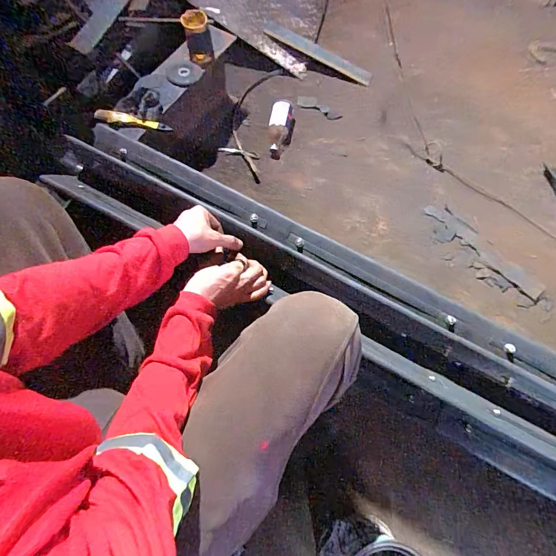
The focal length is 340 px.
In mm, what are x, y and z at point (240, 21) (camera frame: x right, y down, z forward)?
(-120, -823, 1091)

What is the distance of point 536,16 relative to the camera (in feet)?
4.21

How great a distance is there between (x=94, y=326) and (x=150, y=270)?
0.317 ft

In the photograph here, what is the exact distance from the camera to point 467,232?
0.93m

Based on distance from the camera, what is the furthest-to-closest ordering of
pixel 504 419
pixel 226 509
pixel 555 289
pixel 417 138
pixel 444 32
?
pixel 444 32
pixel 417 138
pixel 555 289
pixel 504 419
pixel 226 509

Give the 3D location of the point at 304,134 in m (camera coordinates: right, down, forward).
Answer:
(0.081, -0.436, 1.034)

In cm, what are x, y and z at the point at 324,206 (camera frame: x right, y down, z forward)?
(13.1, -20.1, 96.2)

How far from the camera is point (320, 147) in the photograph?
3.383 ft

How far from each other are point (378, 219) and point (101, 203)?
69.0 cm

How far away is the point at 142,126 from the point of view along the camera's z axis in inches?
29.64

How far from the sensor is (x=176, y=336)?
1.485ft

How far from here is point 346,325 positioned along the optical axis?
1.303 feet

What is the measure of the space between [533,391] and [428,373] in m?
0.15

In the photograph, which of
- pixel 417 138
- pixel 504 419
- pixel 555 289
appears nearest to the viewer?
pixel 504 419

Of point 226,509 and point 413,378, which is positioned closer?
point 226,509

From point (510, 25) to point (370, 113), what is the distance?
0.81m

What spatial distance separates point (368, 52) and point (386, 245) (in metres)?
0.68

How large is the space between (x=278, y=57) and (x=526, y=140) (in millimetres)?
807

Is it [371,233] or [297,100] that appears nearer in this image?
[371,233]

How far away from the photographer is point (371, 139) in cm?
103.2

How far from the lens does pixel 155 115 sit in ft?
2.51

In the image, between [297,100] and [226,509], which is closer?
[226,509]

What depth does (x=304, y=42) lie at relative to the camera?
1.06 m
